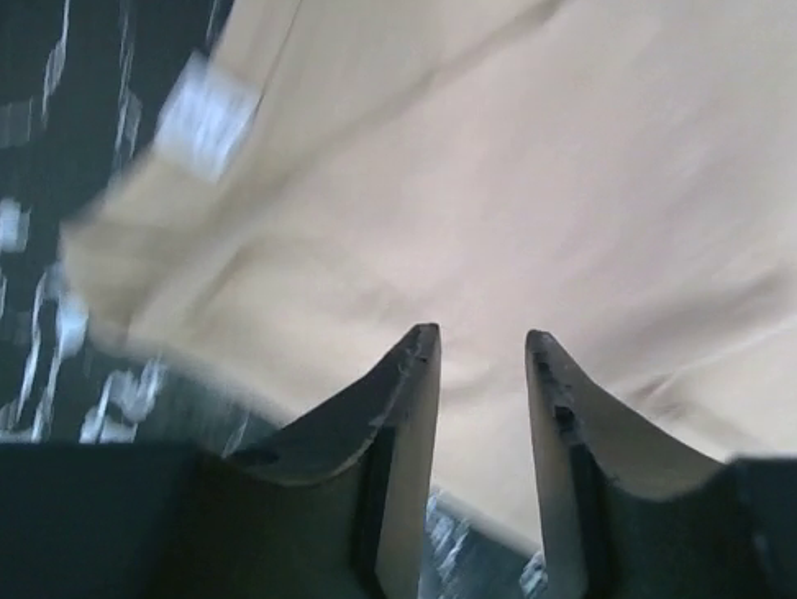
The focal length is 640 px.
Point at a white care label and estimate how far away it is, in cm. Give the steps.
Position in the image: (210, 109)
Endpoints: (180, 163), (229, 77)
Span in the image = √((229 - 180)² + (163 - 77)²) = 99 px
Actual span ≈ 4.2 cm
Depth = focal length · actual span / span in the image = 640 · 4.2 / 99 = 27.2 cm
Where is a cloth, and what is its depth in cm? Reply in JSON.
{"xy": [669, 114], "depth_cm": 28.0}
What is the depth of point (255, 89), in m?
0.26
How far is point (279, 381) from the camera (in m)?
0.30
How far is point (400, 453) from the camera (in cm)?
8.5
